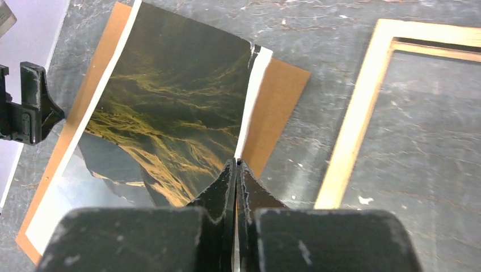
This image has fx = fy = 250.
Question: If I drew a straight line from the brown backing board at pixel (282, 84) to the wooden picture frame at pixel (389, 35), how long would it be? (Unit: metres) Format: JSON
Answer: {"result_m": 0.106}

